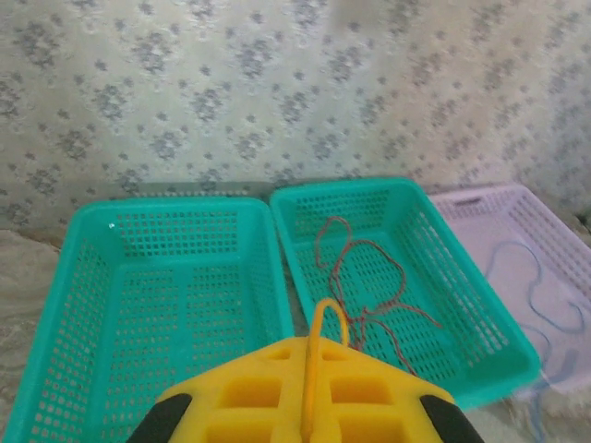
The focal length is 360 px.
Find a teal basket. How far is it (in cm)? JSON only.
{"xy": [169, 286], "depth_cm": 53.5}
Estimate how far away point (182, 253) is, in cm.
56.1
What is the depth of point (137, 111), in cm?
45.9
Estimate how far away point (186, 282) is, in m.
0.543
